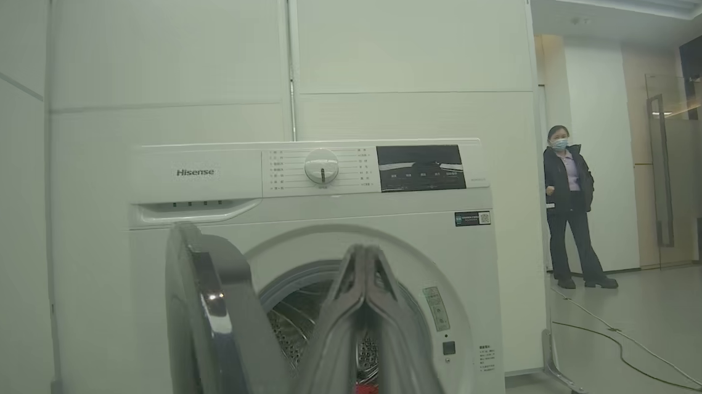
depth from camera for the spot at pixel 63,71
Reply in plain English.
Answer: In this image, the depth of the spot at pixel 63,71 is roughly 87.9 centimetres.
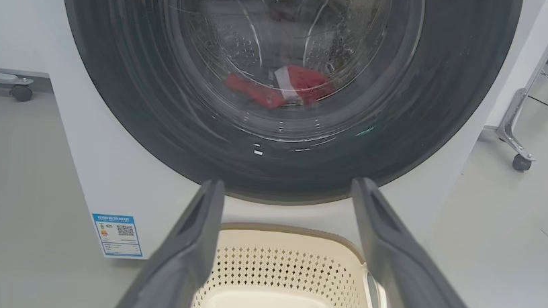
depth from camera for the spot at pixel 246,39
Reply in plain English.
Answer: In this image, the depth of the spot at pixel 246,39 is roughly 43.8 centimetres.
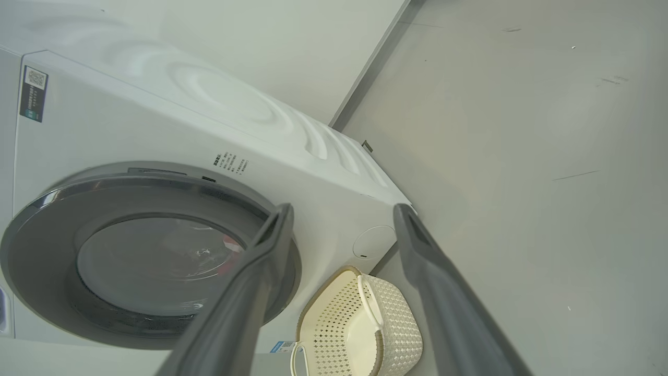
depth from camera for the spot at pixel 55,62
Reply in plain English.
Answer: In this image, the depth of the spot at pixel 55,62 is roughly 26.6 centimetres.
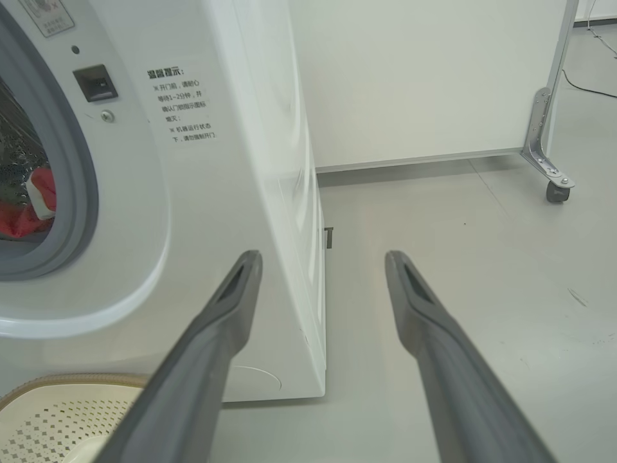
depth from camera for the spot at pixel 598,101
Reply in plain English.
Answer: In this image, the depth of the spot at pixel 598,101 is roughly 107.6 centimetres.
